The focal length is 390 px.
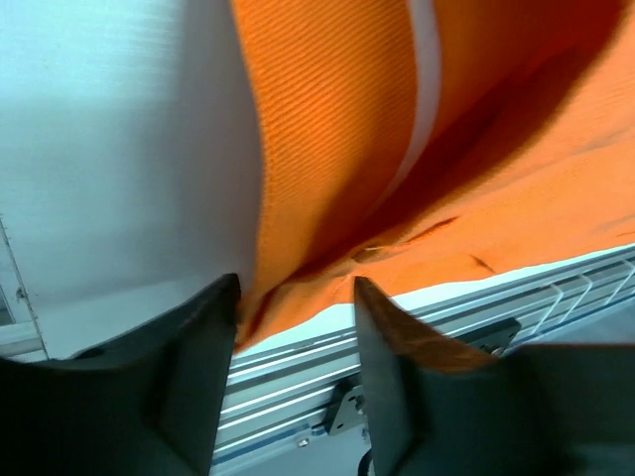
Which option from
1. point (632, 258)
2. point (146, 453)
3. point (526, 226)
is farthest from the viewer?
point (632, 258)

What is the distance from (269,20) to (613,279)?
50.0cm

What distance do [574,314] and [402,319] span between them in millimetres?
461

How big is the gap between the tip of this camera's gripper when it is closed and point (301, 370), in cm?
11.6

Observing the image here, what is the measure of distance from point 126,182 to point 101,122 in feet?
0.066

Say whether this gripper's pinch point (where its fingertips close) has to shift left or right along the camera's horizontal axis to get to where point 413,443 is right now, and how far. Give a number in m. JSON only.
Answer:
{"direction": "right", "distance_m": 0.024}

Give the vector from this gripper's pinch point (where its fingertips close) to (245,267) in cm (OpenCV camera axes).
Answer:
(-2.2, -0.6, 1.6)

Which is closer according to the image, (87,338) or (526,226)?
(87,338)

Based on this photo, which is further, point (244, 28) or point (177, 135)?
point (177, 135)

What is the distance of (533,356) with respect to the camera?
0.120 feet

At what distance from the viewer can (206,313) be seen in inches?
4.24

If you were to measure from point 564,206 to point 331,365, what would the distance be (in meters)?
0.168

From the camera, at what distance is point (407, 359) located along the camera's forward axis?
73mm

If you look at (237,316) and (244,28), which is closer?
(244,28)

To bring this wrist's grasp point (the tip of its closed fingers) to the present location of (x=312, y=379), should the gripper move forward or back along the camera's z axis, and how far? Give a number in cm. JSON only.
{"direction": "forward", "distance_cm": 11.0}

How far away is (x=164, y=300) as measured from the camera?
0.518 ft

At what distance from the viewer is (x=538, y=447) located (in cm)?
3.6

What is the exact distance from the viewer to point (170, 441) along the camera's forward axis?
0.081 m

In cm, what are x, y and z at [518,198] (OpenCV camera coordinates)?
(9.9, -2.0, 18.5)

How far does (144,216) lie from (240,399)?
5.83 inches

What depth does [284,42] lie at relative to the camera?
0.303 feet

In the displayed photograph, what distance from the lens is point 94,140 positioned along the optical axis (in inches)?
4.26

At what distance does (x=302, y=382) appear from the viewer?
25.7cm

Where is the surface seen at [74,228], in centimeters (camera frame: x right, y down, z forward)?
(-7.4, -0.4, 12.2)

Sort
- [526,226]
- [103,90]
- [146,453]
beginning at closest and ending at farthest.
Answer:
1. [146,453]
2. [103,90]
3. [526,226]

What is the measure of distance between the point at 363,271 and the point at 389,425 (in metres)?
0.102

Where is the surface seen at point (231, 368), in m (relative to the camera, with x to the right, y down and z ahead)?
(-0.043, 0.069, 0.212)
